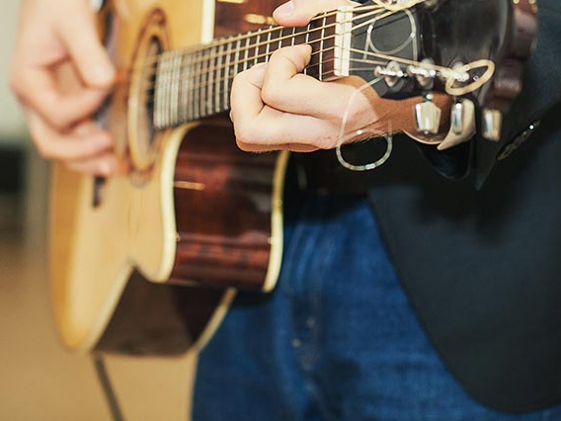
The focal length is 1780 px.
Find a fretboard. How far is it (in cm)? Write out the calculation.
Location: (231, 57)
Opposite edges: (150, 104), (349, 29)
Size in pixels = sqrt((349 - 150)^2 + (104 - 29)^2) = 213 px
Physical size ≈ 22.6 cm
Depth = focal length * physical size / size in pixels = 1780 * 22.6 / 213 = 188.9 cm
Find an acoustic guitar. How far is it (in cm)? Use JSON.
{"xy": [183, 85], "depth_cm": 198.5}
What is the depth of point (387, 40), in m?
1.61
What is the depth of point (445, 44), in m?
1.57
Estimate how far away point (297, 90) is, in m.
1.59
